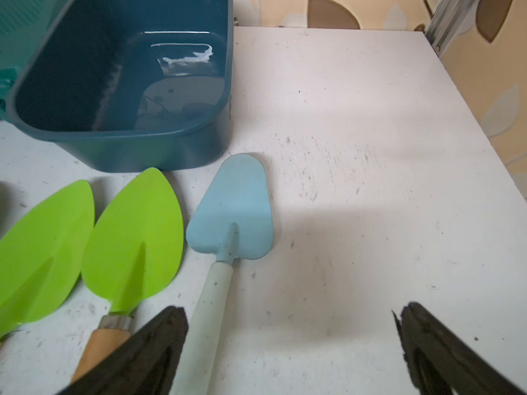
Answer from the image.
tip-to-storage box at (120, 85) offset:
209 mm to the left, 78 mm up, 235 mm forward
